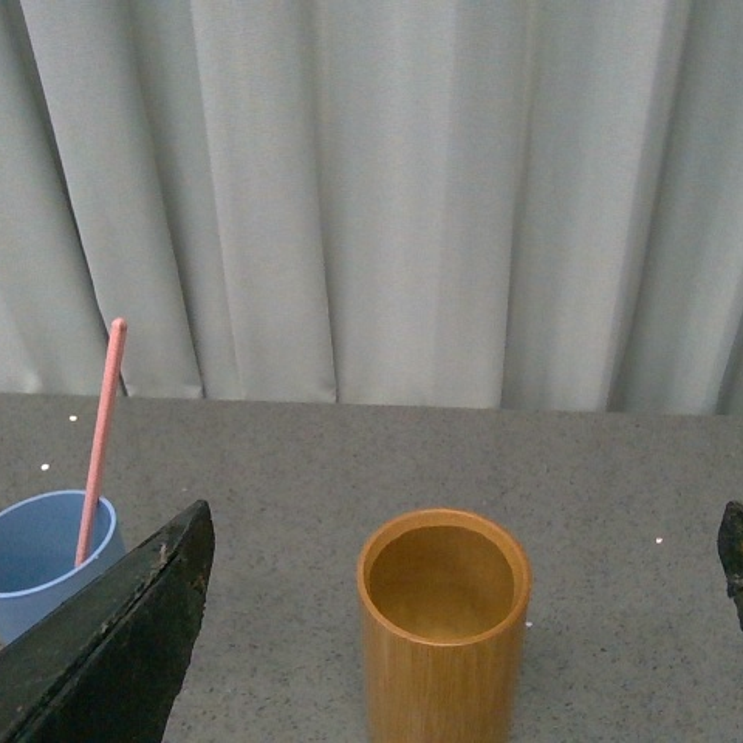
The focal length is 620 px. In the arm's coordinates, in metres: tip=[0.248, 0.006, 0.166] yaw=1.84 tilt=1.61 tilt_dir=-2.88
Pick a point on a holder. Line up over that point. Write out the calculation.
Holder: pixel (445, 627)
Spot straight below the gripper: below the image
Offset right in the image ≈ 0.009 m
Offset up in the image ≈ 0.163 m
Image right, in the arm's axes = (cos(yaw), sin(yaw)) = (cos(1.84), sin(1.84)) = (-0.266, 0.964)
Image up, in the arm's axes = (-sin(yaw), cos(yaw)) = (-0.964, -0.266)
Move = offset right × image right + offset up × image up = 0.009 × (-0.266, 0.964) + 0.163 × (-0.964, -0.266) = (-0.160, -0.035) m
New position = tip + move = (0.248, 0.006) + (-0.160, -0.035) = (0.088, -0.029) m
Distance to move = √((-0.160)² + (-0.035)²) = 0.164 m
Lined up before the move (within 0.02 m)? 0.164 ≥ 0.02, so no
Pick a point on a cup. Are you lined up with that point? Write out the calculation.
Cup: pixel (25, 562)
Spot straight below the gripper: below the image
Offset right in the image ≈ -0.243 m
Offset up in the image ≈ 0.197 m
Image right, in the arm's axes = (cos(yaw), sin(yaw)) = (cos(1.84), sin(1.84)) = (-0.266, 0.964)
Image up, in the arm's axes = (-sin(yaw), cos(yaw)) = (-0.964, -0.266)
Move = offset right × image right + offset up × image up = -0.243 × (-0.266, 0.964) + 0.197 × (-0.964, -0.266) = (-0.125, -0.287) m
New position = tip + move = (0.248, 0.006) + (-0.125, -0.287) = (0.123, -0.281) m
Distance to move = √((-0.125)² + (-0.287)²) = 0.313 m
Lined up (within 0.02 m)? 0.313 ≥ 0.02, so no
